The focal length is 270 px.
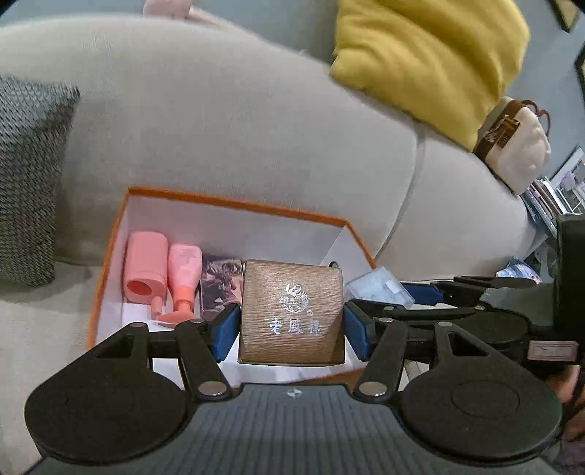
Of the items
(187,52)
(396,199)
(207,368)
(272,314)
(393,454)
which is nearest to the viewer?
(393,454)

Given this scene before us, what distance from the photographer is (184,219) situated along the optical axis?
29.1cm

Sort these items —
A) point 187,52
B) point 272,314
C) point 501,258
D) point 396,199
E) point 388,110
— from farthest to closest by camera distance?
point 501,258
point 396,199
point 388,110
point 187,52
point 272,314

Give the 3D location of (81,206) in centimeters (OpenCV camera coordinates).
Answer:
(-23.3, -4.4, 23.5)

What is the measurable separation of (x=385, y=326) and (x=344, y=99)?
0.30 m

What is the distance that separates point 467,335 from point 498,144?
684 millimetres

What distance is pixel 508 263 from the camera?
2.284 ft

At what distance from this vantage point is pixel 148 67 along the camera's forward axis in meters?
0.20

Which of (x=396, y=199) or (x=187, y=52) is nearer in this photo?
(x=187, y=52)

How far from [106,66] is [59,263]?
0.792 ft

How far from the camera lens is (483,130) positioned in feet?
1.73

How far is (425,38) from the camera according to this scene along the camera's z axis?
0.903 ft

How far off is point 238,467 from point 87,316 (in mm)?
286

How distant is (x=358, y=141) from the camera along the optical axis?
0.34 meters

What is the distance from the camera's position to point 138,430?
0.135ft

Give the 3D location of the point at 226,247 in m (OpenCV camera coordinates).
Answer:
(-0.082, 0.002, 0.338)

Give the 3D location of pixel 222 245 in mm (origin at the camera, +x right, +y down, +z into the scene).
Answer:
(-87, 0, 333)

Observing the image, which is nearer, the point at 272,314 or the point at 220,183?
the point at 272,314

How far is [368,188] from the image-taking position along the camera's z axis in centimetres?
37.8

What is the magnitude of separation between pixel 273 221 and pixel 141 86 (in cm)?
21.9

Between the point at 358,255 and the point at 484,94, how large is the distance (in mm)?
422

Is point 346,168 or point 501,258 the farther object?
point 501,258

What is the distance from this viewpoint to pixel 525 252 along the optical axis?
0.73 metres
